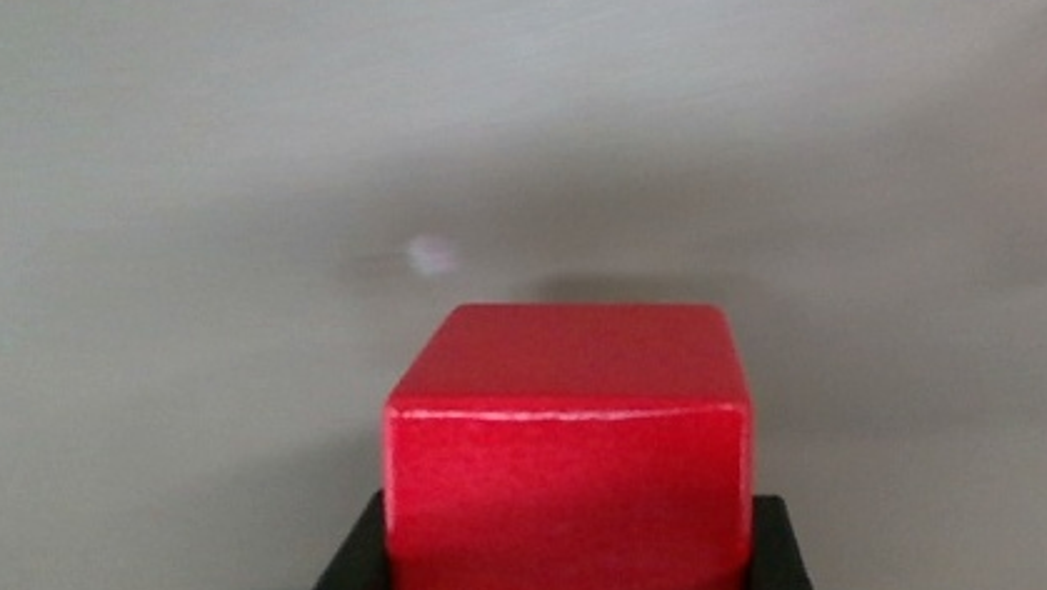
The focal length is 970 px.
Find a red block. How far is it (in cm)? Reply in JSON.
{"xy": [565, 441], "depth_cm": 13.4}
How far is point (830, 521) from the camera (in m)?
0.24
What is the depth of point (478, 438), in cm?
13.4
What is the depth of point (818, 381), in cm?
23.9
